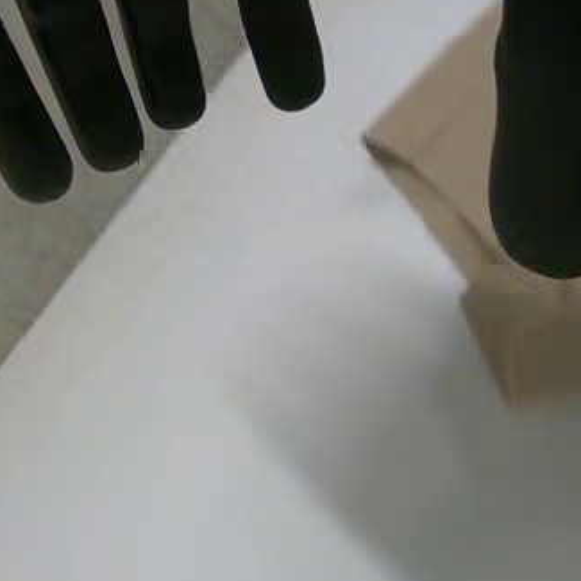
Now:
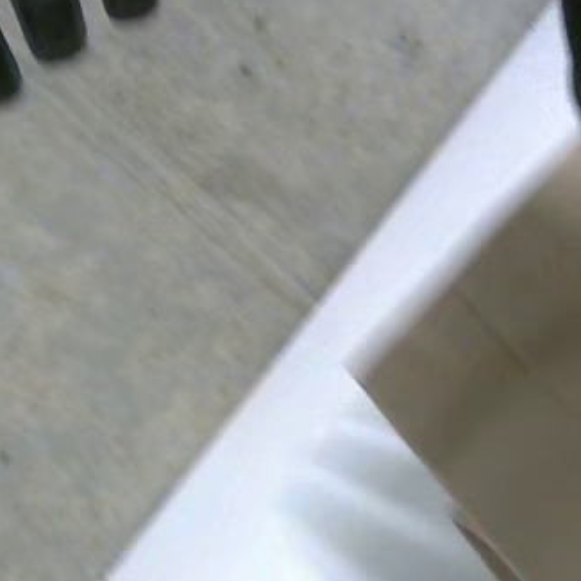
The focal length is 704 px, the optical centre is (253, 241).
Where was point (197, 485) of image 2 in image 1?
[168, 166]
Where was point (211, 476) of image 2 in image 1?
[179, 159]
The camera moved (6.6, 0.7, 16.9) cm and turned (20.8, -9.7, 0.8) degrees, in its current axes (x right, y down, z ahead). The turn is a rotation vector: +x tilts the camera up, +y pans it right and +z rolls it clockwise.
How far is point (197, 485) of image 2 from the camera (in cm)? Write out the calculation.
Same point in image 1: (168, 166)
Lens distortion: small
Without the rotation = (168, 166) rotated by (-20.8, 9.7, -0.8) degrees = (289, 427)
Shift in x = 289 − 197 = 92 px
Pixels from centre = 289 − 253 = 36 px
Depth = (focal length × move right − pixels from centre × move ahead) ÷ shift = (704 × 6.6 − 36 × 16.9) ÷ 92 = (4646.4 − 608.4) ÷ 92 = 4038 ÷ 92 = 43.9 cm
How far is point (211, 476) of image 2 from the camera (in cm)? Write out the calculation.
Same point in image 1: (179, 159)
Lens distortion: small
Without the rotation = (179, 159) rotated by (-20.8, 9.7, -0.8) degrees = (300, 419)
Shift in x = 300 − 211 = 89 px
Pixels from centre = 300 − 253 = 47 px
Depth = (focal length × move right − pixels from centre × move ahead) ÷ shift = (704 × 6.6 − 47 × 16.9) ÷ 89 = (4646.4 − 794.3) ÷ 89 = 3852.1 ÷ 89 = 43.3 cm
